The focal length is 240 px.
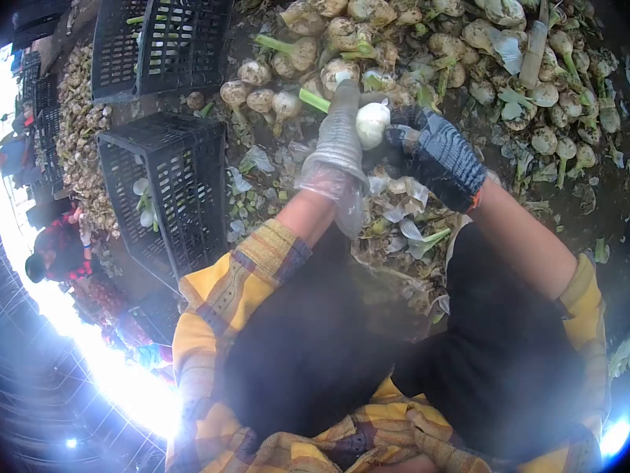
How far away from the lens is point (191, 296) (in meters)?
0.223

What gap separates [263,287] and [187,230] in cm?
40.3

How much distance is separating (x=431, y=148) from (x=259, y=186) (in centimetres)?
46.4

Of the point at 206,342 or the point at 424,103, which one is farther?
the point at 424,103

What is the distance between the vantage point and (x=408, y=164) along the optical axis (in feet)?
0.809

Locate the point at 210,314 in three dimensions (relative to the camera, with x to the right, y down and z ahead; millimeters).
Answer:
(-102, 76, 214)

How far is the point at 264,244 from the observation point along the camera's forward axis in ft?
0.797

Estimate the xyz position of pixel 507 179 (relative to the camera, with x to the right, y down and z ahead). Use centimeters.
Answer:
(38.2, -11.1, 36.1)

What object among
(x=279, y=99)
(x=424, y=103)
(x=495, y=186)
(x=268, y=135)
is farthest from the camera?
(x=268, y=135)

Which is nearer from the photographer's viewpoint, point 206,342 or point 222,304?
point 206,342

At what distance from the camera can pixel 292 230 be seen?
0.248 meters

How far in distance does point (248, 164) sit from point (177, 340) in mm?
443

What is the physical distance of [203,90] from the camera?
1.509ft

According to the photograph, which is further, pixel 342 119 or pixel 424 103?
pixel 424 103

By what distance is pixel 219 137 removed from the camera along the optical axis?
51.4 centimetres

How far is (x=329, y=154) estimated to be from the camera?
228mm

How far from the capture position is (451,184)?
0.632ft

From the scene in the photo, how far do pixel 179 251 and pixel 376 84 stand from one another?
545 millimetres

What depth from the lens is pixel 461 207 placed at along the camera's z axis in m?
0.208

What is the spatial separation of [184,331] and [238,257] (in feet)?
0.329

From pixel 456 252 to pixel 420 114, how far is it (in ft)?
0.783

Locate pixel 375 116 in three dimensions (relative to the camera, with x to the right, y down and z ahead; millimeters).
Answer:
(60, -118, 215)

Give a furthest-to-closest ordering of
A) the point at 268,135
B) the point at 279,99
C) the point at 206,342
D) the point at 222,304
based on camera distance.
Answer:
the point at 268,135, the point at 279,99, the point at 222,304, the point at 206,342
